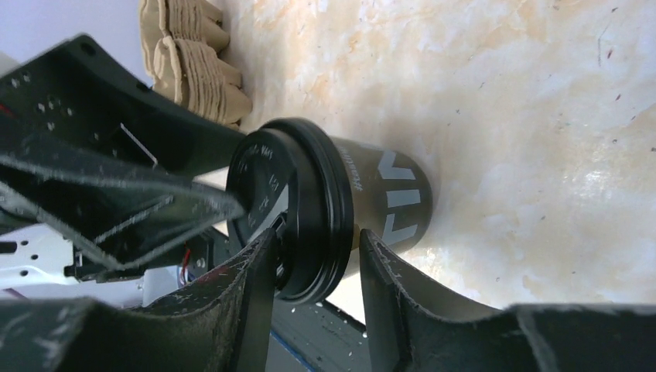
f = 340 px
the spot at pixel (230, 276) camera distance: 9.0 cm
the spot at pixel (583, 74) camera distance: 14.5 cm
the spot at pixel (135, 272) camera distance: 46.3 cm
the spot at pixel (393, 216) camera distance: 17.3 cm
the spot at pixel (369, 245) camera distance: 12.1 cm
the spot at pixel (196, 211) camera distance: 17.3 cm
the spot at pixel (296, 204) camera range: 13.7 cm
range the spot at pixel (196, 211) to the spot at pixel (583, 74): 19.3 cm
